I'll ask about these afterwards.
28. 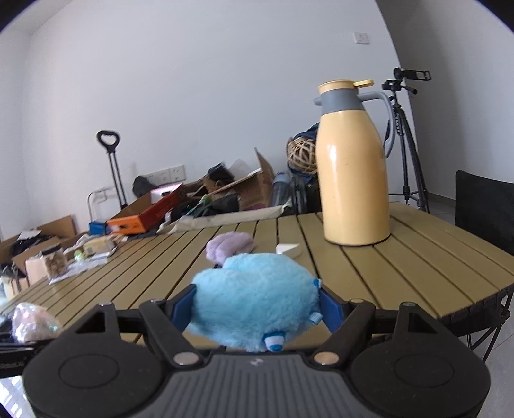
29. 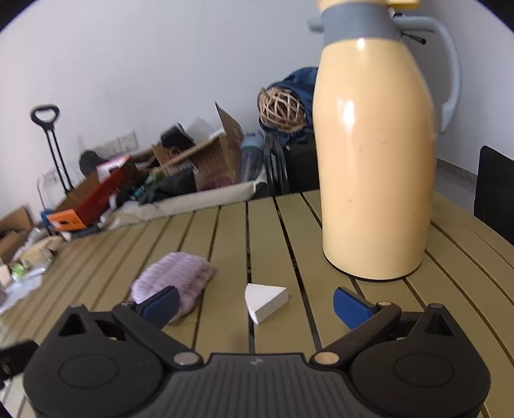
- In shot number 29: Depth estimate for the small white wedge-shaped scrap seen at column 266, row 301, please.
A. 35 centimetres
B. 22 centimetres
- B. 22 centimetres
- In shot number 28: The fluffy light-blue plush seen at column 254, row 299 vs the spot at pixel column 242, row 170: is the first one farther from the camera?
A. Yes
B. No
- B. No
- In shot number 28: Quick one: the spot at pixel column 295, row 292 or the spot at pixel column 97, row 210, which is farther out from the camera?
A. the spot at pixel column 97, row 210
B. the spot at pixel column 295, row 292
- A. the spot at pixel column 97, row 210
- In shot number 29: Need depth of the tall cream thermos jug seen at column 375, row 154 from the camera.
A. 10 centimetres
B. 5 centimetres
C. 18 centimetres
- C. 18 centimetres
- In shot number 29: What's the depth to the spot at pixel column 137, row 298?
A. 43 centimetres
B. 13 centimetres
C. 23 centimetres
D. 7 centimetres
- C. 23 centimetres
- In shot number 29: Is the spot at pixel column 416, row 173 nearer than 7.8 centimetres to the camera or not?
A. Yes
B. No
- B. No
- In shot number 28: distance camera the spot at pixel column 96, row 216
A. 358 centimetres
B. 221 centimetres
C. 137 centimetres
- C. 137 centimetres
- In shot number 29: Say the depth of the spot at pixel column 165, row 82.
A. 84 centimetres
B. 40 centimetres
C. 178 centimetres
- A. 84 centimetres
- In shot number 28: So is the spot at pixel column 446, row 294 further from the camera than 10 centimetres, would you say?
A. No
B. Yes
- B. Yes
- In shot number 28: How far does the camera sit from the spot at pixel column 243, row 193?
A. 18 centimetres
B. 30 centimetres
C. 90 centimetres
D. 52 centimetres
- C. 90 centimetres
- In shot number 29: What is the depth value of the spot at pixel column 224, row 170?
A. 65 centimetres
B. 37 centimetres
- A. 65 centimetres
